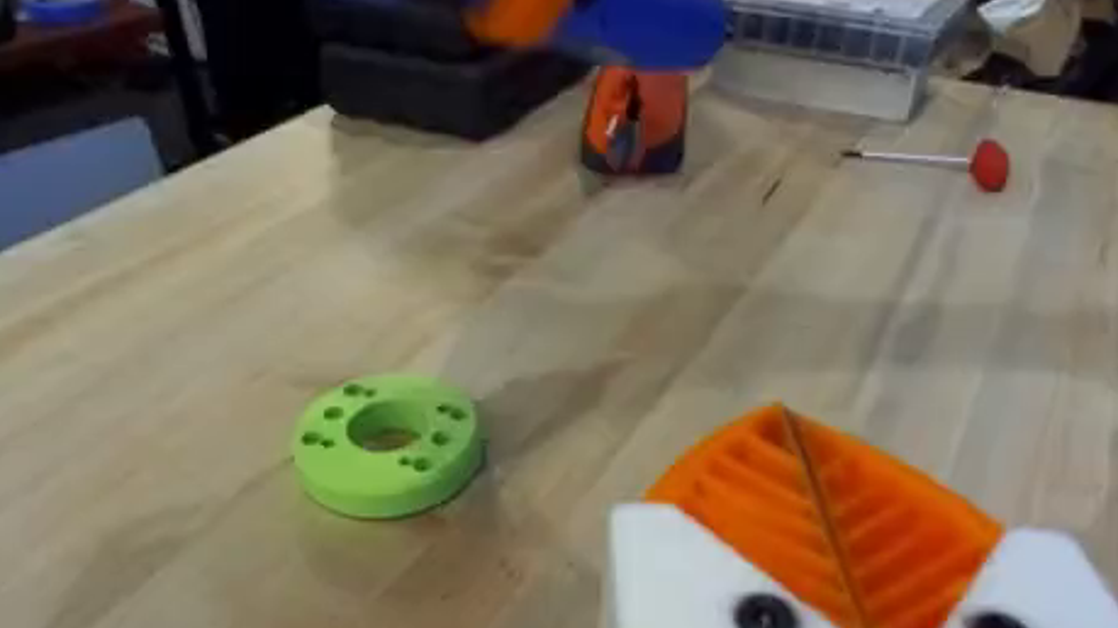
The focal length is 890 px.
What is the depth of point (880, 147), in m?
0.74
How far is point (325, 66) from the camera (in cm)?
77.1
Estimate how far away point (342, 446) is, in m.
0.41
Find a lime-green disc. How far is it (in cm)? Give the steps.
Position in the image: (390, 444)
Opposite edges: (293, 446), (483, 446)
Size in pixels = 483 - 293 = 190 px
Physical size ≈ 8.8 cm
Depth = focal length * physical size / size in pixels = 890 * 8.8 / 190 = 41.2 cm
